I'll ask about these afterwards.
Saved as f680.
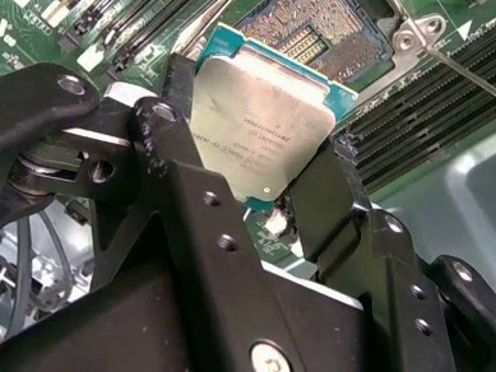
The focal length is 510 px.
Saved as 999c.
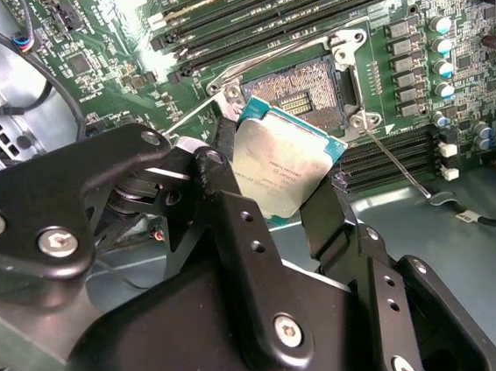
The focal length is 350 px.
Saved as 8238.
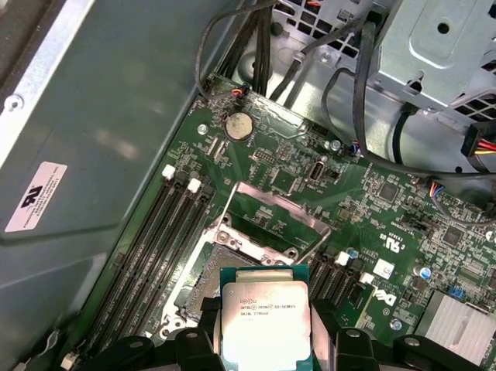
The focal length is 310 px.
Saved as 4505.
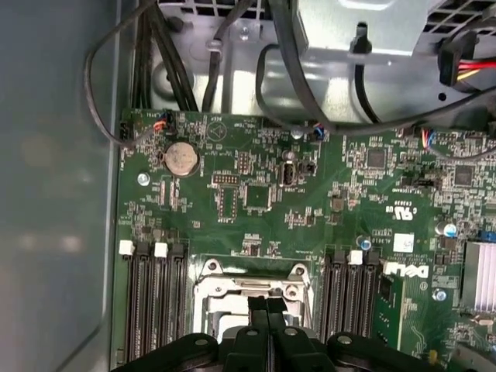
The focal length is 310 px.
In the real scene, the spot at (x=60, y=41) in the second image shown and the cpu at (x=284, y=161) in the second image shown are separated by 6.6 inches, point to point.
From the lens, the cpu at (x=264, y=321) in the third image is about 5.7 inches away.
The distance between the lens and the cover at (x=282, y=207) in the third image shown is 9.0 inches.
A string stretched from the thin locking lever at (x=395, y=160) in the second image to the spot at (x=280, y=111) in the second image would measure 5.7 inches.
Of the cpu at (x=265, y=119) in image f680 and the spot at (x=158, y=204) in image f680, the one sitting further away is the cpu at (x=265, y=119) in image f680.
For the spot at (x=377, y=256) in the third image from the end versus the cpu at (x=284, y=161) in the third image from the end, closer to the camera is the spot at (x=377, y=256) in the third image from the end.
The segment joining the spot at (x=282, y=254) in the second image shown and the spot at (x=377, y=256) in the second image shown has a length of 6.0 inches.
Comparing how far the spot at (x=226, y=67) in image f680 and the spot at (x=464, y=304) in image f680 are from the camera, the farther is the spot at (x=226, y=67) in image f680.
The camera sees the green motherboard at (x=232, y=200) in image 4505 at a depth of 7.6 inches.
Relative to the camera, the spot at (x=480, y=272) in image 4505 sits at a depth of 7.3 inches.
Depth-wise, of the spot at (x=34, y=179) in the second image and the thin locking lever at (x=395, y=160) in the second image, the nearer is the spot at (x=34, y=179) in the second image.
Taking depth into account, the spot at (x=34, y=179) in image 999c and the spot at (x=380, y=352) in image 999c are 3.1 inches apart.
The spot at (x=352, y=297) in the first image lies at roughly 4.1 inches from the camera.
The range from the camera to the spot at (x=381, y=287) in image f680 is 3.8 inches.
